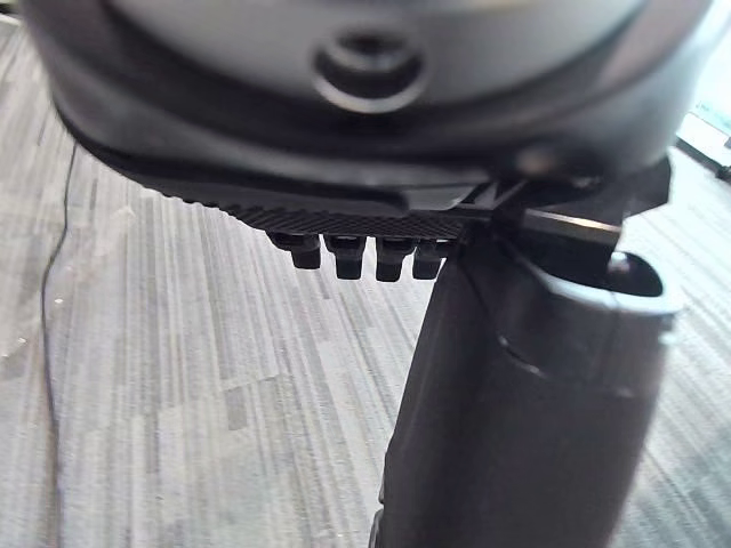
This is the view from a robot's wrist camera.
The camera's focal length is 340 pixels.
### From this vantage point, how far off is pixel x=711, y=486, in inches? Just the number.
28.9

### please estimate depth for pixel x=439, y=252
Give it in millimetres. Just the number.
109

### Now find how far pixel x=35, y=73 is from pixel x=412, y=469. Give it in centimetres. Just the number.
161.0

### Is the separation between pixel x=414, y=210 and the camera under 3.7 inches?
yes

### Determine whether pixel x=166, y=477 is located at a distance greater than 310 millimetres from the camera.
yes

